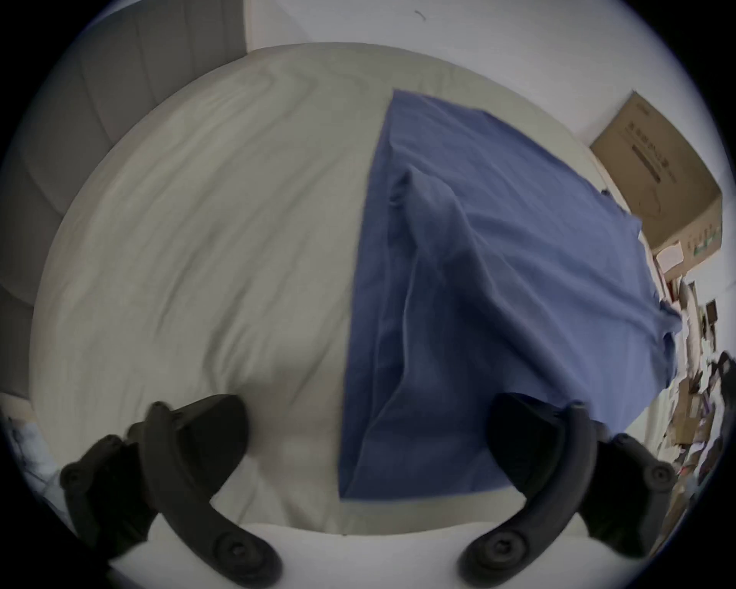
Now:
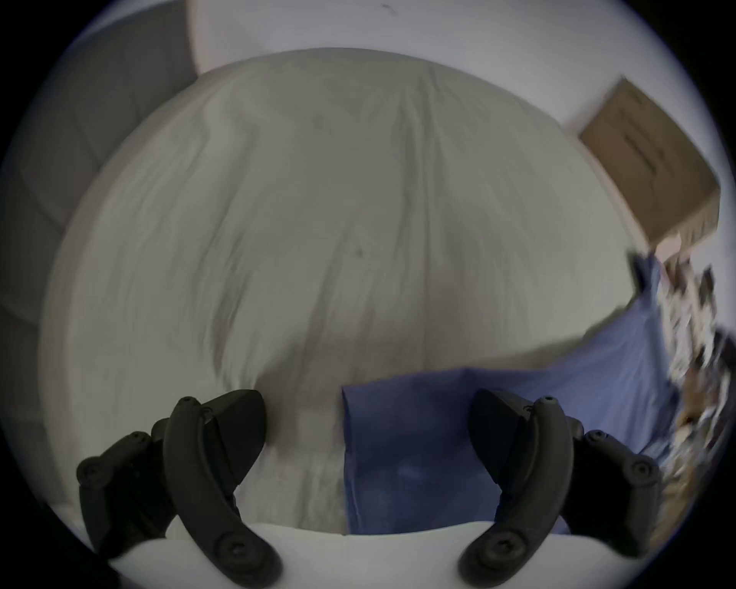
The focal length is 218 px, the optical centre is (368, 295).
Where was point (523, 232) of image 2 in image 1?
[508, 148]
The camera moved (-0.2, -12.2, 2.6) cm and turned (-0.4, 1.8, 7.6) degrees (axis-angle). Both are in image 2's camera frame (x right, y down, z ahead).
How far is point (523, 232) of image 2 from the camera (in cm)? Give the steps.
Same point in image 1: (508, 148)
Lens distortion: too large to triangulate
Depth ≈ 13.9 cm
